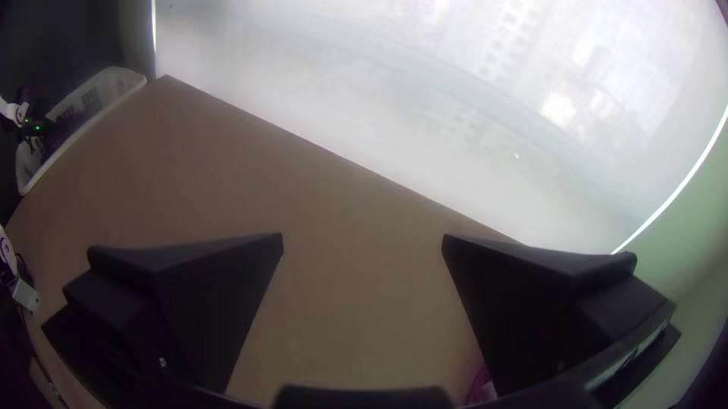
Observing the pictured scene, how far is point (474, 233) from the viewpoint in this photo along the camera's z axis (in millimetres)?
480

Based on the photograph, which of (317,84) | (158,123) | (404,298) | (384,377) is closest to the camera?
(384,377)

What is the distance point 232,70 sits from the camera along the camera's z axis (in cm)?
70.6

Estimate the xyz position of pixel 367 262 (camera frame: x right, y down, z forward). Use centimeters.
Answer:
(0.4, 13.8, 38.8)

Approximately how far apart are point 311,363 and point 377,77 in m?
0.584

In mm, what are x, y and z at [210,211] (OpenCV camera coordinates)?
(-252, 62, 369)

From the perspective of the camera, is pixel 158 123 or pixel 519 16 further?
pixel 158 123

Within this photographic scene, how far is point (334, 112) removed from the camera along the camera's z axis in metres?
0.691

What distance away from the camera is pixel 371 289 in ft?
1.175

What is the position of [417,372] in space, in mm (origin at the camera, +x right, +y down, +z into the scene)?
(73, 278, 280)

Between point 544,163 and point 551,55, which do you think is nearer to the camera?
point 551,55

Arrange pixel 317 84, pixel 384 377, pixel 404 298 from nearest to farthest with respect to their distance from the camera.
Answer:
pixel 384 377, pixel 404 298, pixel 317 84

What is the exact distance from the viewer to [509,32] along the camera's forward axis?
0.413 metres

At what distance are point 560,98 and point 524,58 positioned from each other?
123 millimetres

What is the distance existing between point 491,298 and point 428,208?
434 millimetres

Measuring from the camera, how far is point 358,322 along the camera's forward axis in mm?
319

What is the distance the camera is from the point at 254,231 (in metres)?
0.372

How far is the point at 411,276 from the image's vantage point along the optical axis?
0.388 meters

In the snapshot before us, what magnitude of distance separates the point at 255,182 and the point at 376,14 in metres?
0.427

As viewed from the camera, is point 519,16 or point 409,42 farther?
point 409,42

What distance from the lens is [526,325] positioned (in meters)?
0.051

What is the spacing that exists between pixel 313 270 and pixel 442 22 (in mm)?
522

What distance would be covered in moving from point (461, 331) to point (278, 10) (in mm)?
789
